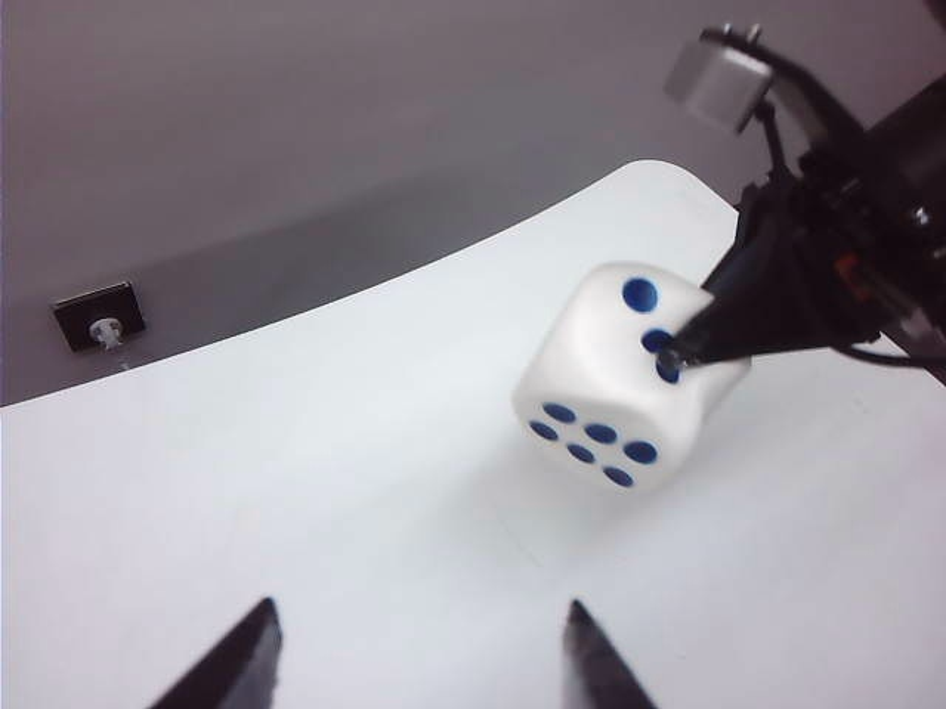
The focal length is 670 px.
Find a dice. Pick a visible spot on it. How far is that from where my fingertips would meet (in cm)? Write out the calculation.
Where the fingertips would meet: pixel (419, 625), depth: about 9.5 cm
Dice: pixel (614, 390), depth: about 27.2 cm
Forward = object depth - fingertip depth = 27.2 - 9.5 = 17.7 cm
Right of the fingertips: about 6.1 cm
Down from the fingertips: about -2.4 cm
Straight-line distance = sqrt(forward^2 + right^2 + down^2) = sqrt(17.7^2 + 6.1^2 + (-2.4)^2) = 18.9 cm
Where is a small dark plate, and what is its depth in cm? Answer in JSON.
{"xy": [98, 313], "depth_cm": 79.3}
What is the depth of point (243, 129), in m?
0.728
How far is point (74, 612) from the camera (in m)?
0.334
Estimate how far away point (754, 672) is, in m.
0.372
